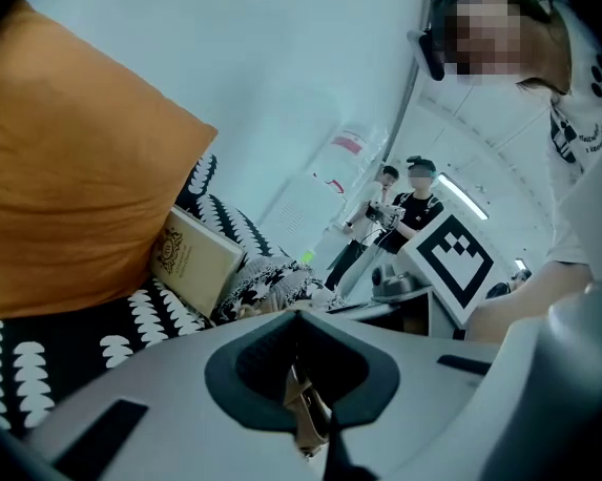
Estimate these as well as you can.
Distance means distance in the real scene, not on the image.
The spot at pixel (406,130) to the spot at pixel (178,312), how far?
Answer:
The spot at pixel (178,312) lies at a distance from the spot at pixel (406,130) of about 341.7 centimeters.
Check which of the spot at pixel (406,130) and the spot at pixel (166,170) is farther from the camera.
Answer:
In terms of distance to the camera, between the spot at pixel (406,130) and the spot at pixel (166,170) the larger belongs to the spot at pixel (406,130).
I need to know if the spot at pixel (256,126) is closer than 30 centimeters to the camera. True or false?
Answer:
False
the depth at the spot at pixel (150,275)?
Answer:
The spot at pixel (150,275) is at a depth of 27.1 centimeters.
